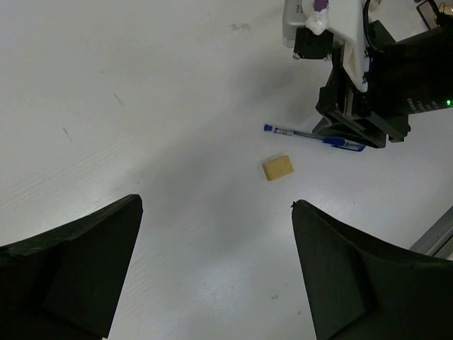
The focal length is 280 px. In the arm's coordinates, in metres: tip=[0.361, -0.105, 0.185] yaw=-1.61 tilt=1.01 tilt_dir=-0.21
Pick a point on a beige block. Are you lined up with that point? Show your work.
Beige block: at (277, 168)
Where the gripper would land if lowered vertically: (182, 202)
Gap right in the picture ~ 0.112 m
Gap up in the picture ~ 0.041 m
Picture right, in the arm's axes = (cos(yaw), sin(yaw)) = (cos(-1.61), sin(-1.61)) = (-0.039, -0.999)
Picture up, in the arm's axes = (-sin(yaw), cos(yaw)) = (0.999, -0.039)
Move = gap right * picture right + gap up * picture up = 0.112 * (-0.039, -0.999) + 0.041 * (0.999, -0.039) = (0.037, -0.113) m
Target = tip + move = (0.361, -0.105) + (0.037, -0.113) = (0.398, -0.218) m
Distance to move = sqrt(0.037**2 + (-0.113)**2) = 0.119 m
Lined up (within 0.02 m)? 0.119 >= 0.02, so no
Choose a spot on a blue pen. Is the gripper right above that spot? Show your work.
Blue pen: at (337, 143)
Where the gripper would land if lowered vertically: (182, 202)
Gap right in the picture ~ 0.201 m
Gap up in the picture ~ 0.078 m
Picture right, in the arm's axes = (cos(yaw), sin(yaw)) = (cos(-1.61), sin(-1.61)) = (-0.039, -0.999)
Picture up, in the arm's axes = (-sin(yaw), cos(yaw)) = (0.999, -0.039)
Move = gap right * picture right + gap up * picture up = 0.201 * (-0.039, -0.999) + 0.078 * (0.999, -0.039) = (0.070, -0.204) m
Target = tip + move = (0.361, -0.105) + (0.070, -0.204) = (0.431, -0.309) m
Distance to move = sqrt(0.070**2 + (-0.204)**2) = 0.216 m
Lined up (within 0.02 m)? 0.216 >= 0.02, so no
